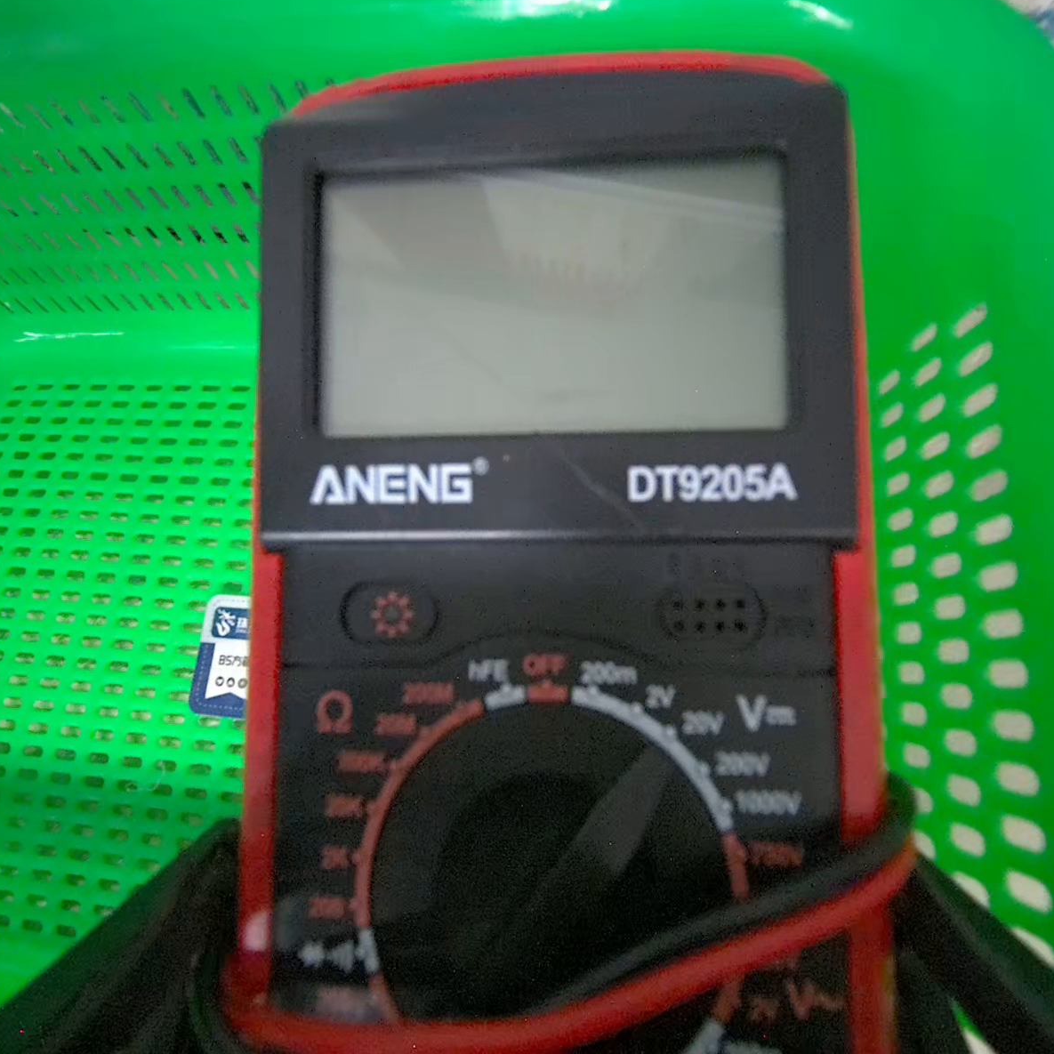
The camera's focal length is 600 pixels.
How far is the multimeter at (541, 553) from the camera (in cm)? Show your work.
Actual span: about 8.5 cm
Edge pixels: (253, 553), (870, 553)
Span in the image = 870 - 253 = 617 px
Depth = focal length * actual span / span in the image = 600 * 8.5 / 617 = 8.3 cm
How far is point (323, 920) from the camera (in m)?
0.077
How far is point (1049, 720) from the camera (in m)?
0.097
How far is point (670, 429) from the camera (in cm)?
8.3
